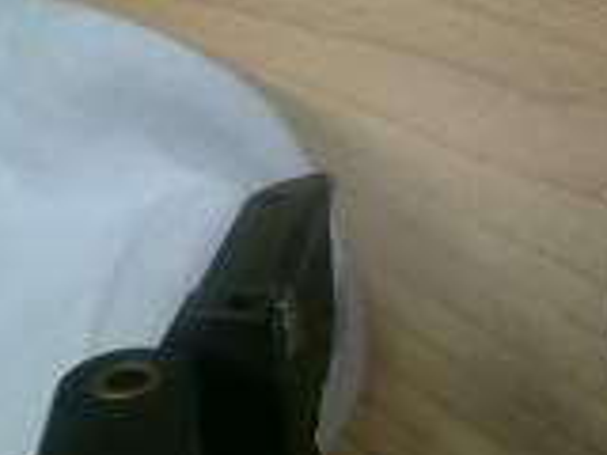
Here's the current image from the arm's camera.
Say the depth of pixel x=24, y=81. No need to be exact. 18cm
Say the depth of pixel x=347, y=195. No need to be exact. 15cm
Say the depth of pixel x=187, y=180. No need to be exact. 16cm
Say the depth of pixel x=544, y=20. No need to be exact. 15cm
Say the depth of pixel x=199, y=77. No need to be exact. 16cm
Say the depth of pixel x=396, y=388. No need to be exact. 13cm
